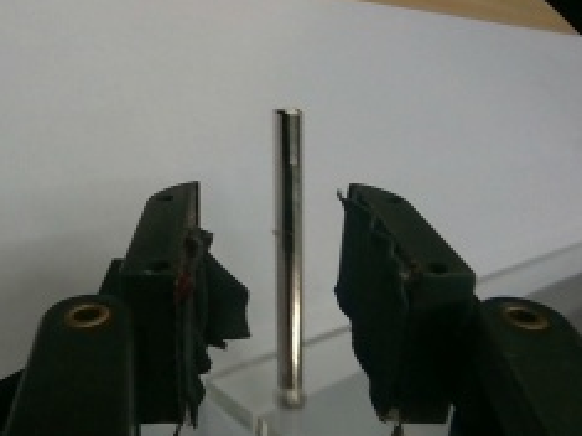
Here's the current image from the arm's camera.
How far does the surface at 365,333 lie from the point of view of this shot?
92mm
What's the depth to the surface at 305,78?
238mm
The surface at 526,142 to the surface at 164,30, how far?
209mm
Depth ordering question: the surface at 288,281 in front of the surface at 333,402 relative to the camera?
yes
